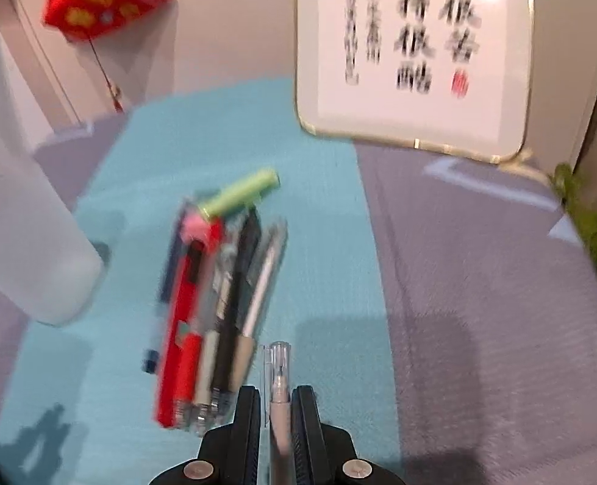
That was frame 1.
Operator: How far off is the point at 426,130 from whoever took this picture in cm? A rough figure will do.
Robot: 28 centimetres.
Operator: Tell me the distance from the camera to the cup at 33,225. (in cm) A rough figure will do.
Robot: 18 centimetres.
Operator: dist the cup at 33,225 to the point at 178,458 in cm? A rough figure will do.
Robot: 15 centimetres.
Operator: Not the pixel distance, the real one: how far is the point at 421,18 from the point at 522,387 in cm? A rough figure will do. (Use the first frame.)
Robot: 26 centimetres.
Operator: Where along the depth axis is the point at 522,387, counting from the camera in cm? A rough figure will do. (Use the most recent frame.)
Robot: 16 centimetres.
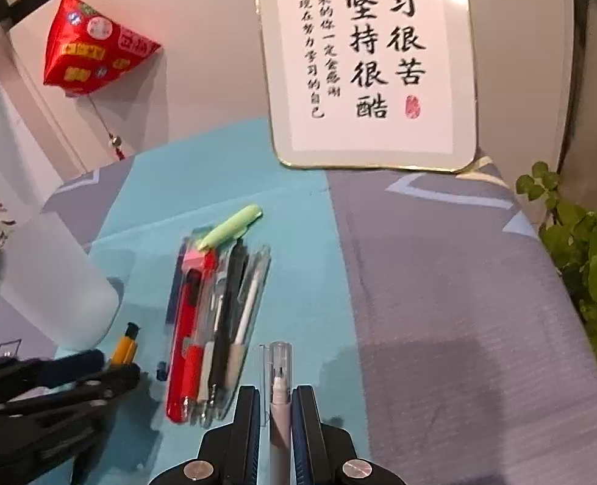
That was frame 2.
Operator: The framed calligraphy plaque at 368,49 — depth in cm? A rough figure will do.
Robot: 30 centimetres.
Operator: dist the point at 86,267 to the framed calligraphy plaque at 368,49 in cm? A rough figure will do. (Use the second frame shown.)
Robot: 30 centimetres.
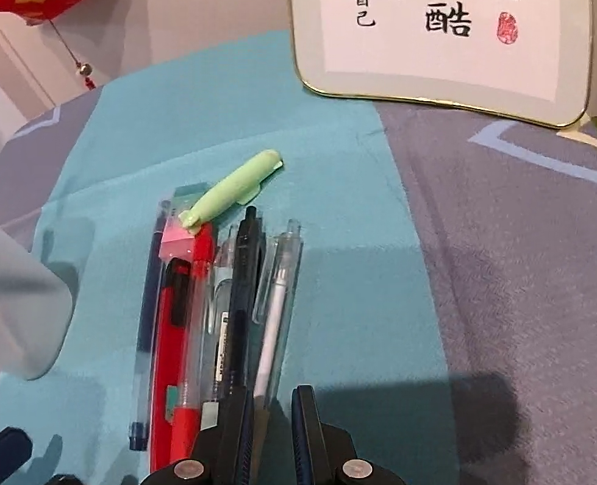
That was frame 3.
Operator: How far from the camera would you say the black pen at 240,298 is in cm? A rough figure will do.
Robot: 15 centimetres.
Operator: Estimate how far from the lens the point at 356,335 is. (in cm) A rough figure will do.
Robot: 15 centimetres.
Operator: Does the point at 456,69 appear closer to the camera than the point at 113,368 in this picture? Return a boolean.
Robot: False
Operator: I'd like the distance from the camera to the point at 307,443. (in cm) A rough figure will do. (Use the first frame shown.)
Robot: 8 centimetres.
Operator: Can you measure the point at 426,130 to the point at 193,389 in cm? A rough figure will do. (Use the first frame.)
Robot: 25 centimetres.
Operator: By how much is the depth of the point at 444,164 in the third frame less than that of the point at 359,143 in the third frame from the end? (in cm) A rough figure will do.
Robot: 12 centimetres.
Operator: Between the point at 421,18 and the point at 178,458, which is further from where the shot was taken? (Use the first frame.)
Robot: The point at 421,18.
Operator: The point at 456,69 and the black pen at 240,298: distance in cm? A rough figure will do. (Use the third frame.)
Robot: 18 centimetres.
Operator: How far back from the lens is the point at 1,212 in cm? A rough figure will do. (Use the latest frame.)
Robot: 27 centimetres.
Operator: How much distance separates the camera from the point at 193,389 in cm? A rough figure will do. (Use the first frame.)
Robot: 17 centimetres.
